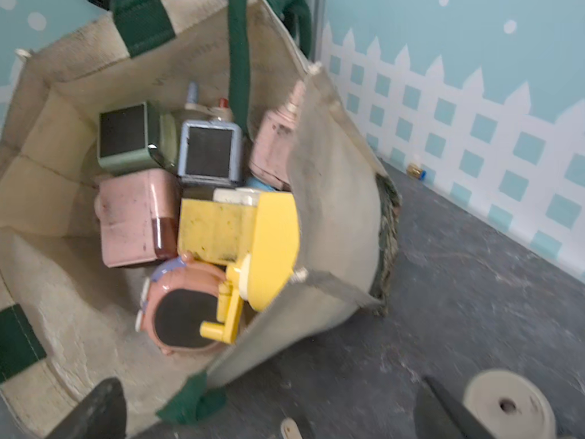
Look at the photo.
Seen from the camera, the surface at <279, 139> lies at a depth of 343mm.
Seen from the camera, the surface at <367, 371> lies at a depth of 340mm.
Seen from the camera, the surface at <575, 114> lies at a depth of 433mm.
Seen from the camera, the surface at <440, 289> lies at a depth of 416mm.
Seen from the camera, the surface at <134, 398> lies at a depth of 266mm.
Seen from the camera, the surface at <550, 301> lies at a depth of 412mm.
